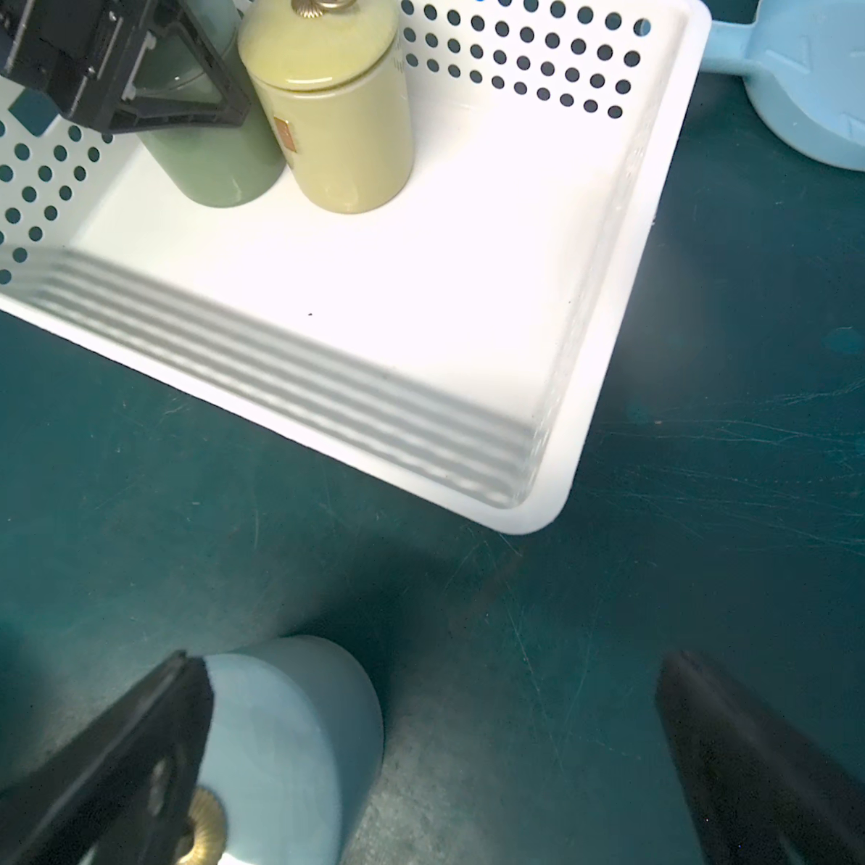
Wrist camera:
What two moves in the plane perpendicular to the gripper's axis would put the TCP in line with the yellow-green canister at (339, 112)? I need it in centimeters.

4.4 centimeters left, 10.5 centimeters up

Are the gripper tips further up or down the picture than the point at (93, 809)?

up

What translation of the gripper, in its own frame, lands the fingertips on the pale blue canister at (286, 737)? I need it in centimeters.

4.2 centimeters left, 5.8 centimeters down, 2.8 centimeters forward

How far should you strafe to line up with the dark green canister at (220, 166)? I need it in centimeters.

12.2 centimeters left

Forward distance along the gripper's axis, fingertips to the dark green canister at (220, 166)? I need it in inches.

9.9 inches

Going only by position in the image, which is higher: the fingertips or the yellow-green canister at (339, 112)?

the yellow-green canister at (339, 112)

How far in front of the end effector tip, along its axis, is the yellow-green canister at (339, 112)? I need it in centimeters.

21.6 centimeters

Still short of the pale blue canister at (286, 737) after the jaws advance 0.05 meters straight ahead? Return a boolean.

false

